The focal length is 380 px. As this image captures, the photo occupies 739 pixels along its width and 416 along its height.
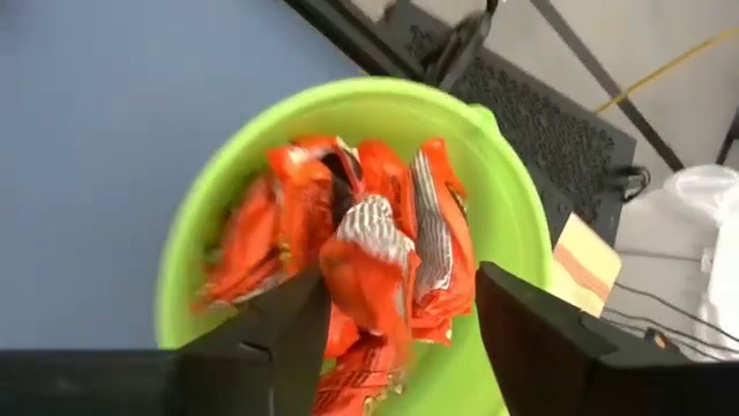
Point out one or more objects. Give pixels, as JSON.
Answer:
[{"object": "orange-red candy", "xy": [364, 260]}]

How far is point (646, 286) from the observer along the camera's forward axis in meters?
1.063

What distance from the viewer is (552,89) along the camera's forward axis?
2.249 feet

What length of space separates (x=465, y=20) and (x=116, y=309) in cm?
27.5

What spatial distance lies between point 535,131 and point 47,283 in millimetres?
690

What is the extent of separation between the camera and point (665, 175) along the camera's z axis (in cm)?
178.2

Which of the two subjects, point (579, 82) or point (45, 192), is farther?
point (579, 82)

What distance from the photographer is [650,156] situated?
5.688 feet

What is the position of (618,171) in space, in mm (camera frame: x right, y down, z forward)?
(505, -78, 759)

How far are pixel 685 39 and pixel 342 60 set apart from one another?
2344 millimetres

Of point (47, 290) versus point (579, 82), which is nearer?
point (47, 290)

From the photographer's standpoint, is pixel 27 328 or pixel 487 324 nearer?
pixel 487 324

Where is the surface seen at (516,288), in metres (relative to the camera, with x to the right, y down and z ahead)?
(0.034, 0.018, 0.086)

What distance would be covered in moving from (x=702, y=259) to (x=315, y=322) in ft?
3.971

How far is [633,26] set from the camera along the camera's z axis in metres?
1.666

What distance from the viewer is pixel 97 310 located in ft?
0.619

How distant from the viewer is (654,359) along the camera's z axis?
5.6 centimetres

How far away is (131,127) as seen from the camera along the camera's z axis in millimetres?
193
